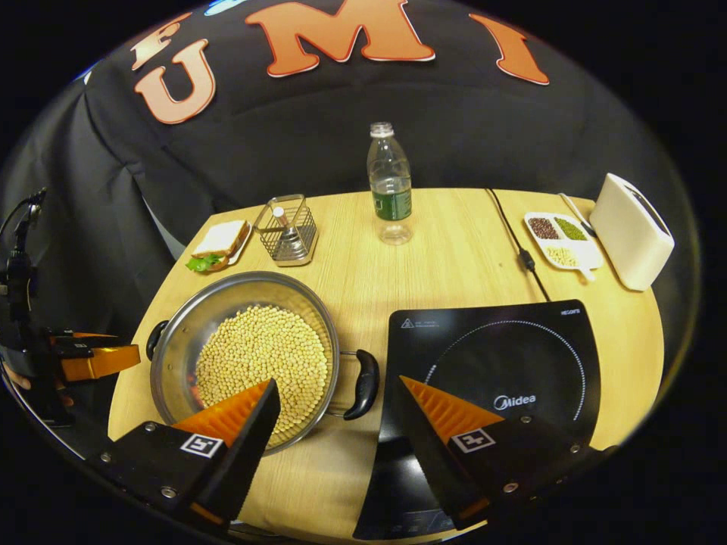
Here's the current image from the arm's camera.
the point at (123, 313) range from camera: 24.1in
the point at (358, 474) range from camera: 6.9in
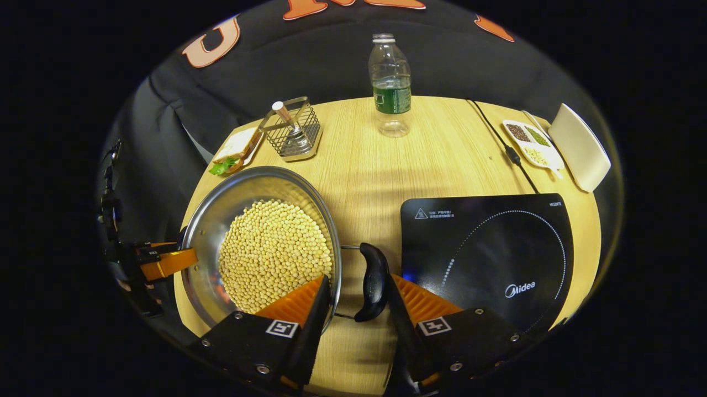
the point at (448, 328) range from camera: 2.4in
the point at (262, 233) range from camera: 8.7in
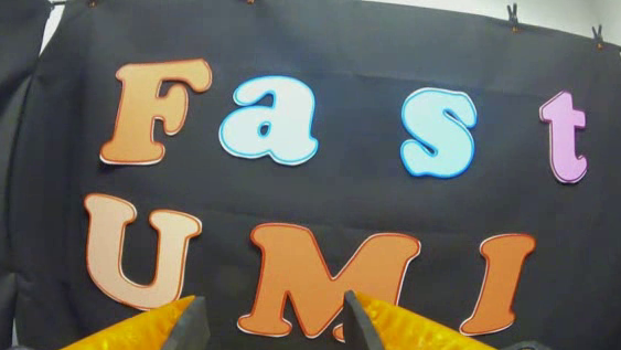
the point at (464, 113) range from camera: 18.2in
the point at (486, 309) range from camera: 16.8in
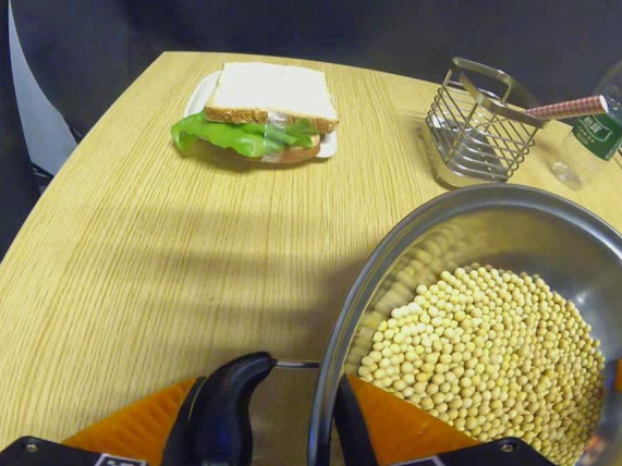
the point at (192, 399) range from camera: 4.5in
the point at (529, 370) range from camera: 6.6in
